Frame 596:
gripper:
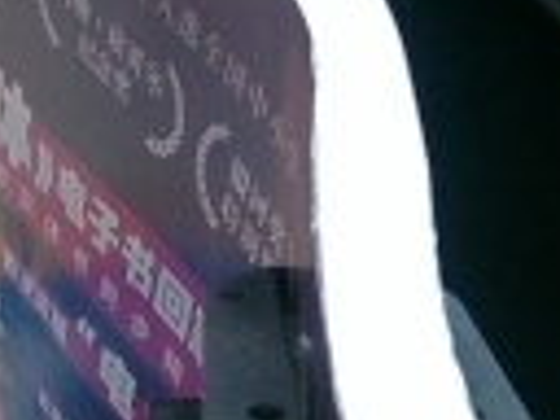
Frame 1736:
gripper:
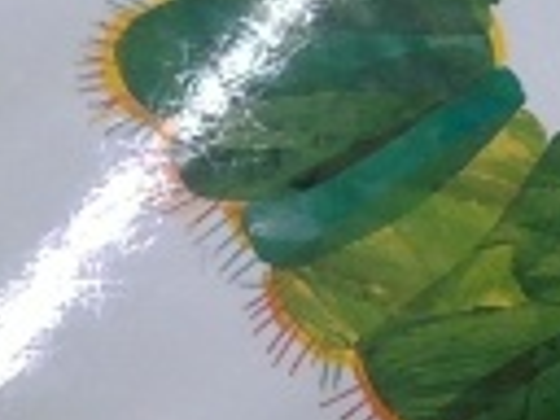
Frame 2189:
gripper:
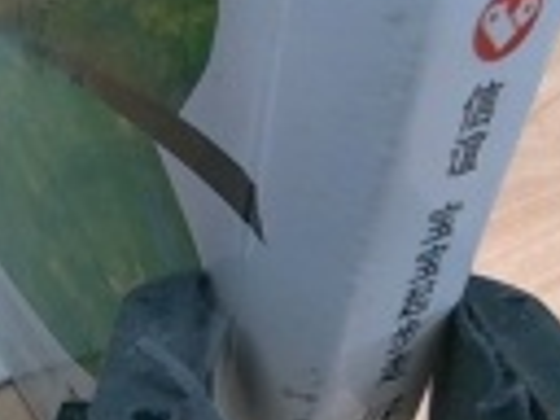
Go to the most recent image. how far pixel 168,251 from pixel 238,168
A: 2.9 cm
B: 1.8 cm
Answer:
B
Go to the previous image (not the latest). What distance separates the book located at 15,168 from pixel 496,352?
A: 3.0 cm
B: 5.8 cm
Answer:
B
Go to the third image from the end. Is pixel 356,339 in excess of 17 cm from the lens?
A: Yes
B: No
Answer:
B
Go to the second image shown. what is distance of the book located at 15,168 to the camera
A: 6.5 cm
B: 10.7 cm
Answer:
B
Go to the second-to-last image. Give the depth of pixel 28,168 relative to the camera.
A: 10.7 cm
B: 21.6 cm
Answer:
A
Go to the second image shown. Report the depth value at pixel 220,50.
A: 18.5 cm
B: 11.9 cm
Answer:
B
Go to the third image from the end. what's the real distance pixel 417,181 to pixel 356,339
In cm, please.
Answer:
1.8 cm
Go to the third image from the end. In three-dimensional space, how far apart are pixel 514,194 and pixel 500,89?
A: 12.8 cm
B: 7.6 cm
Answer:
A
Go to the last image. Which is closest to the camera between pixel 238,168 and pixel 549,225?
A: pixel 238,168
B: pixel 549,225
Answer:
A
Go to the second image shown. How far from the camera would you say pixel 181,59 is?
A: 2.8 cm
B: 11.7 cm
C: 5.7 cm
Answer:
B
